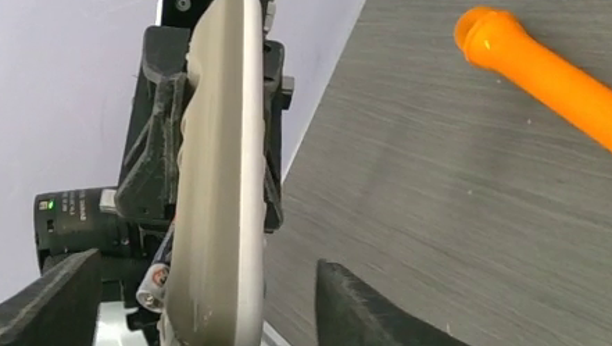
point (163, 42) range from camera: 11 in
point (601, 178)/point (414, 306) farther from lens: point (414, 306)
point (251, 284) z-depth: 5 in
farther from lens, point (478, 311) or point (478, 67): point (478, 67)
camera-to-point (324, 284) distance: 5 in
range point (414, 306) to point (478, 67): 9 in
